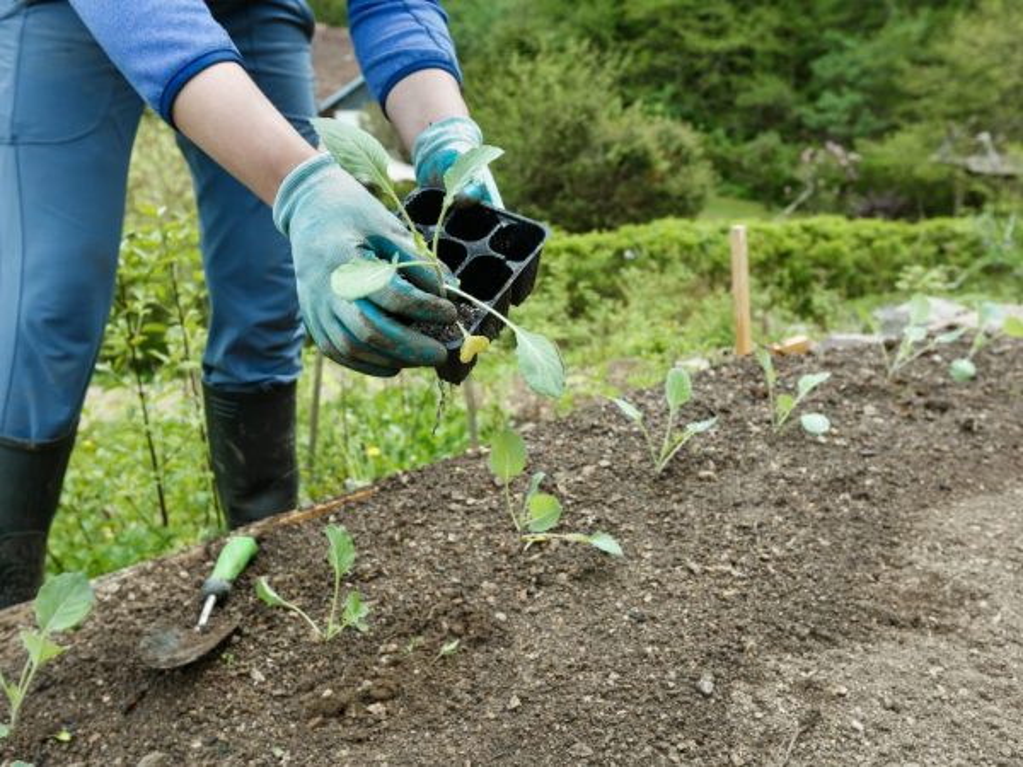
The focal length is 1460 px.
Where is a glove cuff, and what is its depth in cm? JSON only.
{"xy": [295, 188], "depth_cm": 141.8}
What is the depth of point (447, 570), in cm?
160.7
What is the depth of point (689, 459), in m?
1.805
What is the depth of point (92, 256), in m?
1.667
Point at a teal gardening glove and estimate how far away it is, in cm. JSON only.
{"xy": [340, 241], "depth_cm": 135.2}
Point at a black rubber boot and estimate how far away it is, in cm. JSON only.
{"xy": [253, 452], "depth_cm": 197.2}
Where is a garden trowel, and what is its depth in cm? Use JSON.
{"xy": [202, 636], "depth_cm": 153.4}
